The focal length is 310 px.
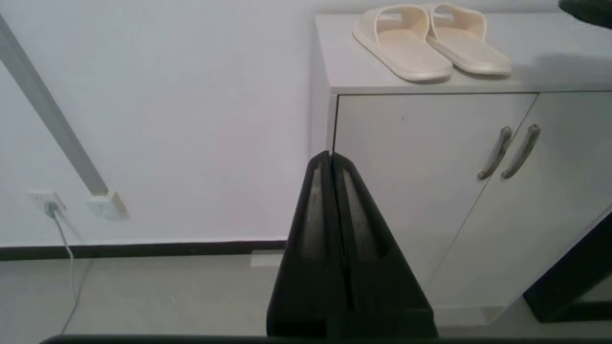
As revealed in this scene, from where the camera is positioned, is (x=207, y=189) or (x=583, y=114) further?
(x=207, y=189)

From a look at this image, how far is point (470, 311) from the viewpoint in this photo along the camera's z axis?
0.80 meters

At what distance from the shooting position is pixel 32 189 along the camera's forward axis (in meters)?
0.72

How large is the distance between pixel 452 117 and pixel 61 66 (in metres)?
0.62

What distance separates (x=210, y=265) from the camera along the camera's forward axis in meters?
0.90

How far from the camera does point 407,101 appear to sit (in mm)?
324

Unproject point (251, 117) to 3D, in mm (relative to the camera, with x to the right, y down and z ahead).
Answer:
(-99, -116, 616)

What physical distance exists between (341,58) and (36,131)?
63.0cm

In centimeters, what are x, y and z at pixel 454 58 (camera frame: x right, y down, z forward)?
(16.6, -12.8, 33.7)

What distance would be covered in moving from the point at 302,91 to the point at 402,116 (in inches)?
11.23

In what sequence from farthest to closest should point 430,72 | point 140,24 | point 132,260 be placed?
point 132,260 > point 140,24 > point 430,72

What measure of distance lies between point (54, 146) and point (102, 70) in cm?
23.1

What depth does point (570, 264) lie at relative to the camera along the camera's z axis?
2.251 ft

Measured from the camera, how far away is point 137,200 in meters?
0.76

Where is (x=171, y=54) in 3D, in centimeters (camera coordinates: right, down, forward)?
(-22.2, -20.6, 52.9)

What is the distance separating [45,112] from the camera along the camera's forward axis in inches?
22.63

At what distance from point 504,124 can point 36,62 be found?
71.8cm

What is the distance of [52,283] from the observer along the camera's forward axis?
0.85 metres

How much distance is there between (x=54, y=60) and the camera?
1.730 feet

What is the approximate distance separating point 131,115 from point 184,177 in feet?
0.58

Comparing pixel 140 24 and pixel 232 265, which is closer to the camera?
pixel 140 24

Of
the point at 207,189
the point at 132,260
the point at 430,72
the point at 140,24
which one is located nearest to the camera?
the point at 430,72

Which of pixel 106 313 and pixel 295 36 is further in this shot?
pixel 106 313
